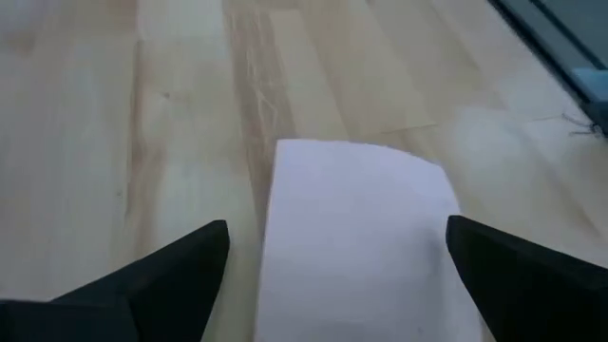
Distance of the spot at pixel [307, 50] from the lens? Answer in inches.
6.6 in
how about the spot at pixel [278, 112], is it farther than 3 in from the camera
yes
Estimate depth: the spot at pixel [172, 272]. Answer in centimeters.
7.1 cm
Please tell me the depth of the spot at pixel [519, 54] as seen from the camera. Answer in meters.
0.187 m
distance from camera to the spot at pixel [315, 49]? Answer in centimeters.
16.9 cm
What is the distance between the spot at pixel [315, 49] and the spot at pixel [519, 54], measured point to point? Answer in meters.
0.127 m
